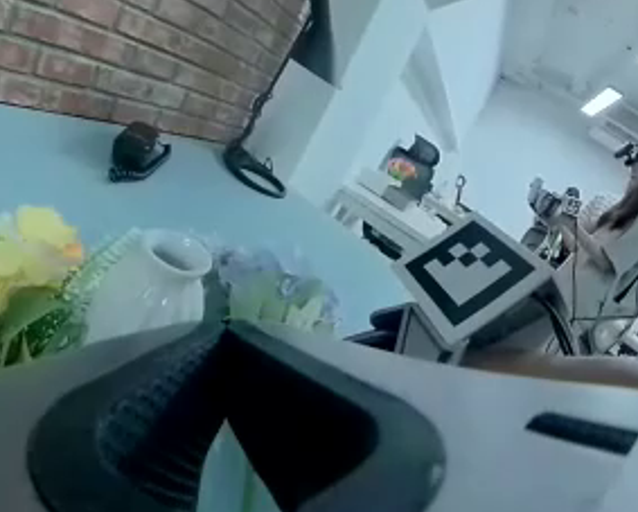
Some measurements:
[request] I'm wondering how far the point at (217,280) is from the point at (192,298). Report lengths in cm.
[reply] 14.7
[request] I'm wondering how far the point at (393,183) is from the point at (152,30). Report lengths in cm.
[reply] 130.5
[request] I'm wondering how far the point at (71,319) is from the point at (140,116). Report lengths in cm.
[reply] 60.8
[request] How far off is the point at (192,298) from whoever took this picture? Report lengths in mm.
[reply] 160
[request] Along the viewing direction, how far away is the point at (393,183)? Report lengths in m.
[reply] 1.611
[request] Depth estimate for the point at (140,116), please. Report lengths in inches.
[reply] 23.7
